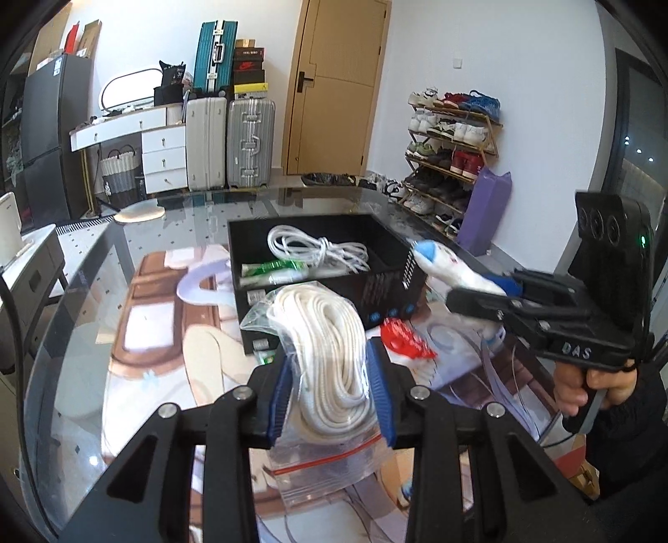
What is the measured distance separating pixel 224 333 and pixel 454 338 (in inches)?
9.26

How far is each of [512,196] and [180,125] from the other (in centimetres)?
223.3

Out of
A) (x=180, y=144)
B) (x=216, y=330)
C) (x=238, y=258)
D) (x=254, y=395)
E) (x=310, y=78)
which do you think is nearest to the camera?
(x=254, y=395)

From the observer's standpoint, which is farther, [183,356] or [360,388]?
[183,356]

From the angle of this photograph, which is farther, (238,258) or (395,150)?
(395,150)

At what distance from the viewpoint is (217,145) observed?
1508 millimetres

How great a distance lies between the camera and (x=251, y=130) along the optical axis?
5.029 ft

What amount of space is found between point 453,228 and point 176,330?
163.1 centimetres

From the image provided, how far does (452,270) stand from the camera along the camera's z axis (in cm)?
16.3

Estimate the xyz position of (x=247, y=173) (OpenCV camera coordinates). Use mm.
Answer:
(-622, -768, 1711)

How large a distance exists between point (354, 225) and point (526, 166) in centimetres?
149.6

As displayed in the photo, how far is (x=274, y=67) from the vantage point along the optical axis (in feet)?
5.322

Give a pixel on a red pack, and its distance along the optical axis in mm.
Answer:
(403, 341), 211 mm

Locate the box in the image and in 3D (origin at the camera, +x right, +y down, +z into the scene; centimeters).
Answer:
(376,301), at (3.9, 2.1, 22.3)

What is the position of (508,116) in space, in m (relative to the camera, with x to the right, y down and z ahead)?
(1.098, -1.003, 1.070)

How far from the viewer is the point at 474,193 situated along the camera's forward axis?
4.120 feet

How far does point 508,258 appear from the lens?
135.3cm

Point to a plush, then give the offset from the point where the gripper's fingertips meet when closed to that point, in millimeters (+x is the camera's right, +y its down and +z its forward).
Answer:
(447, 267), offset (79, -41, 32)

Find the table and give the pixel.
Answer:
(83, 334)

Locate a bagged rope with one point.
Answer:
(330,364)

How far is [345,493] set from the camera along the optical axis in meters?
0.120

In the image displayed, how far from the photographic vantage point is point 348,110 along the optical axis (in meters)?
2.133

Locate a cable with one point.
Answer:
(317, 251)
